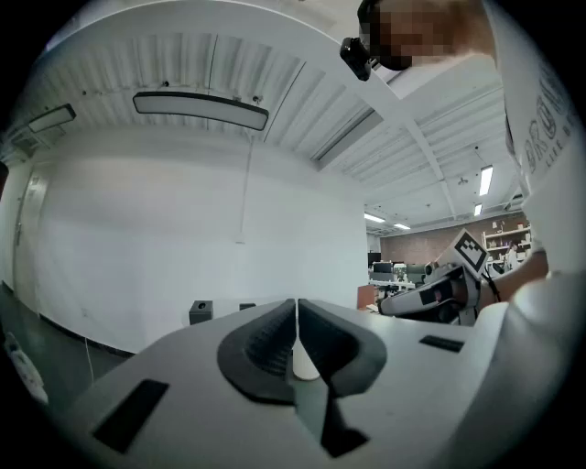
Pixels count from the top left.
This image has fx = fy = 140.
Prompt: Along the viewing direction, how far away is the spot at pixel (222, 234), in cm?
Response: 119.3 centimeters

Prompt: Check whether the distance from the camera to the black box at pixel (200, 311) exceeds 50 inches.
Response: no

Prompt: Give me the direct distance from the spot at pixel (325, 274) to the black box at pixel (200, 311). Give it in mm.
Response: 1349 millimeters

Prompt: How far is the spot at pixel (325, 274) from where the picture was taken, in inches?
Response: 63.3 inches

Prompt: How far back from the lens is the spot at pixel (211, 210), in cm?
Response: 117.5 centimeters

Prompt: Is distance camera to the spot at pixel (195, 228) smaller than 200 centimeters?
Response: yes

